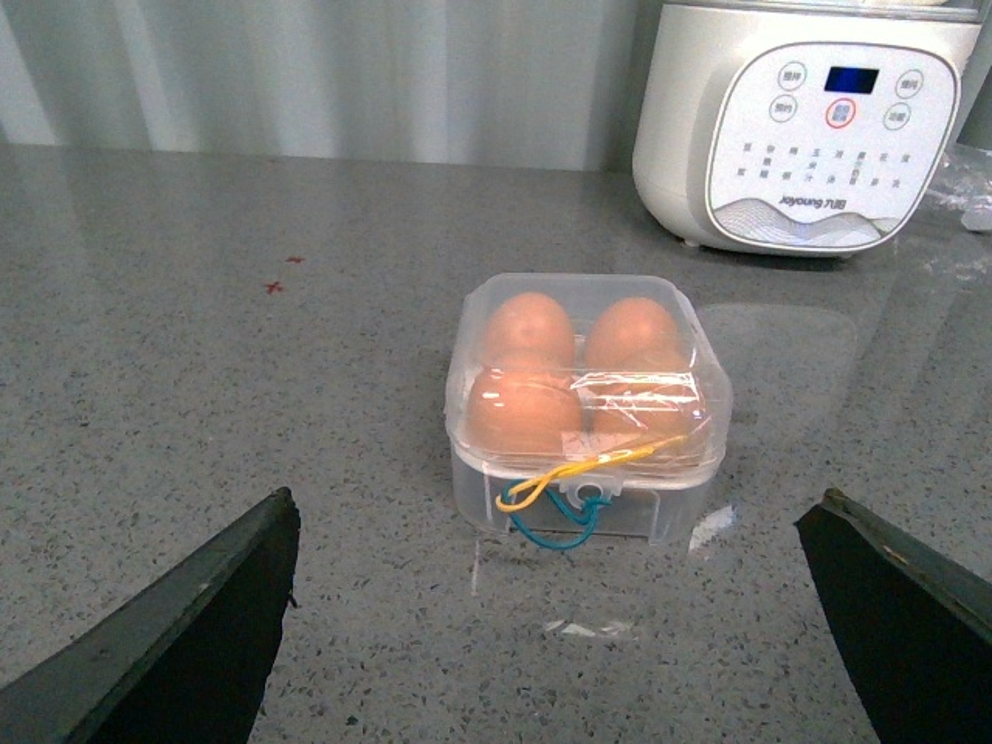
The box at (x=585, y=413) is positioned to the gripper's right.
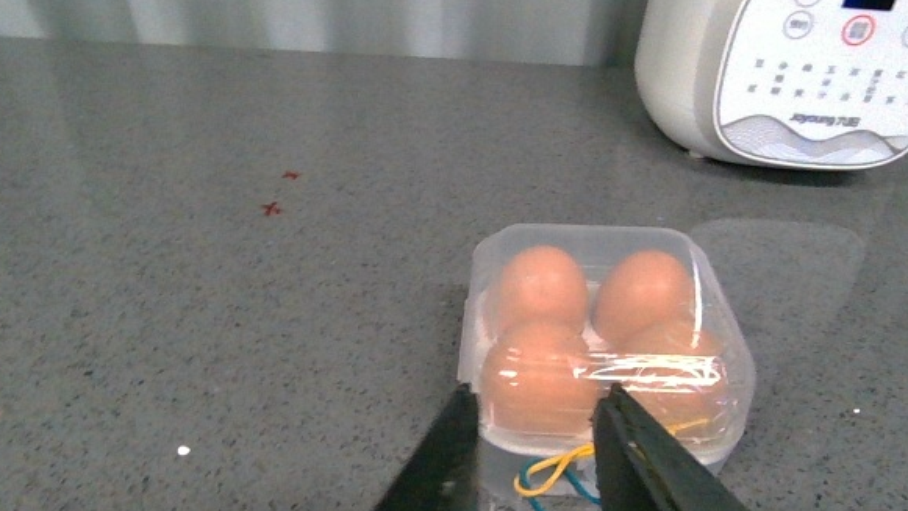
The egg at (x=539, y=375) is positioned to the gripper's right.
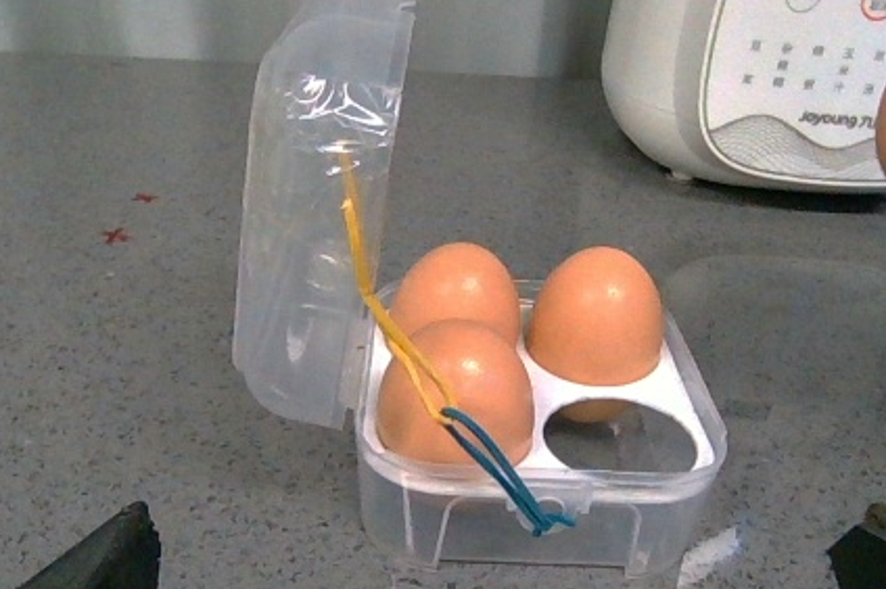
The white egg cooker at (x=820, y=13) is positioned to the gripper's right.
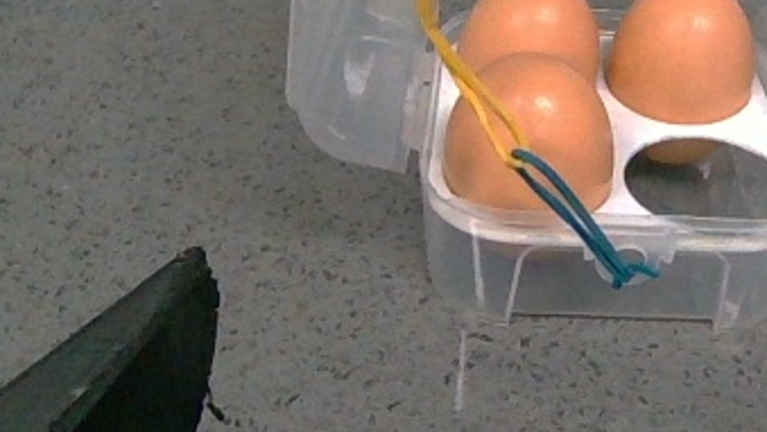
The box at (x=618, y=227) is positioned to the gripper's right.
